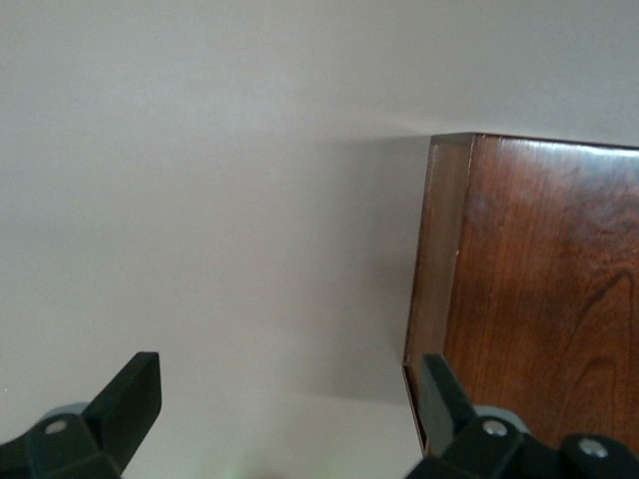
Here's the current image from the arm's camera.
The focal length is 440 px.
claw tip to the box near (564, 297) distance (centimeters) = 35.2
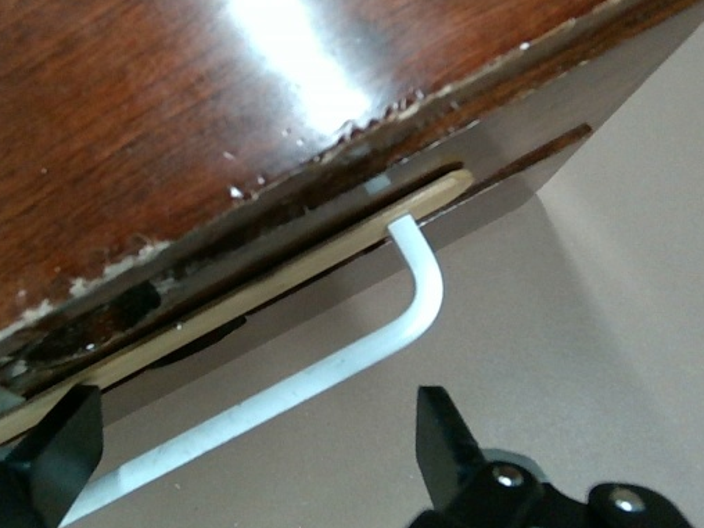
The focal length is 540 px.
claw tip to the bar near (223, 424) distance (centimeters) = 2.4
